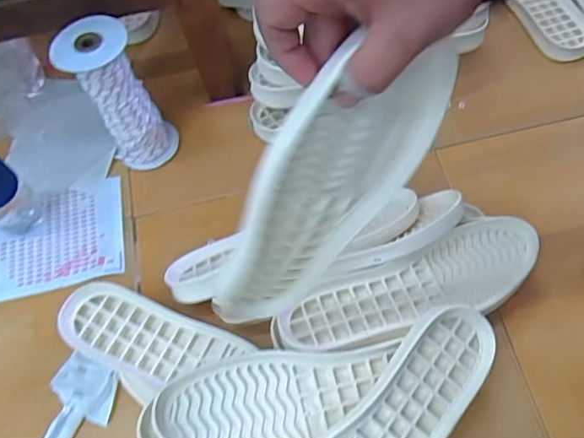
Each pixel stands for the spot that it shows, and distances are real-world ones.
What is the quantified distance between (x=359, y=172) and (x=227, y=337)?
26.9 centimetres

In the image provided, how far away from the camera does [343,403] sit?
46.0cm

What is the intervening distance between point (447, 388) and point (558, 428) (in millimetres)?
147

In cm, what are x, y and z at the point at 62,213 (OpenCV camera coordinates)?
(-28.7, -0.4, 69.0)

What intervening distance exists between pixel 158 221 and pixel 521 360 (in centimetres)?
46.8

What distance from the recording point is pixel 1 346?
0.617 meters

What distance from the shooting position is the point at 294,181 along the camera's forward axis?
13.06 inches

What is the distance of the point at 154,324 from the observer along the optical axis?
1.815 feet

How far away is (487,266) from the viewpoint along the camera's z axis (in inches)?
21.14

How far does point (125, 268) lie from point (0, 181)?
0.161 meters

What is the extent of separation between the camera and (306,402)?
463 millimetres

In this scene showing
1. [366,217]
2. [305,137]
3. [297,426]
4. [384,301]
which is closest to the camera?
[305,137]

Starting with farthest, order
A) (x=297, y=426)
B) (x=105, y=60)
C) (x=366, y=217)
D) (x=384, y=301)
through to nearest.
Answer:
(x=105, y=60), (x=384, y=301), (x=297, y=426), (x=366, y=217)

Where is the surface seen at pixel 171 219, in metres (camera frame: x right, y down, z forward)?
(-0.151, 0.002, 0.679)

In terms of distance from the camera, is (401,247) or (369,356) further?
(401,247)

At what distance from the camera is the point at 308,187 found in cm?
34.0

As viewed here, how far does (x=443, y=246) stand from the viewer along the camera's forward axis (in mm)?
550

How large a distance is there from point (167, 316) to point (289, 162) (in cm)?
29.7

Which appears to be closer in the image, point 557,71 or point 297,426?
point 297,426

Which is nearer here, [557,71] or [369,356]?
[369,356]

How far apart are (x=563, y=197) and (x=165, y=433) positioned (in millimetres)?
523

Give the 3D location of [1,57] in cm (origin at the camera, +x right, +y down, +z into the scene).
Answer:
(-37.5, -20.6, 74.2)

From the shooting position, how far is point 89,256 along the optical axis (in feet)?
2.149
